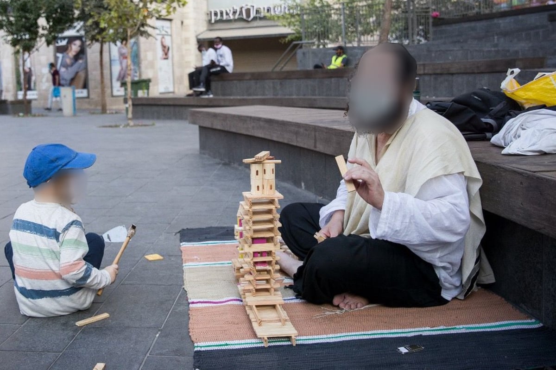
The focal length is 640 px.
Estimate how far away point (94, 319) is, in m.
3.234
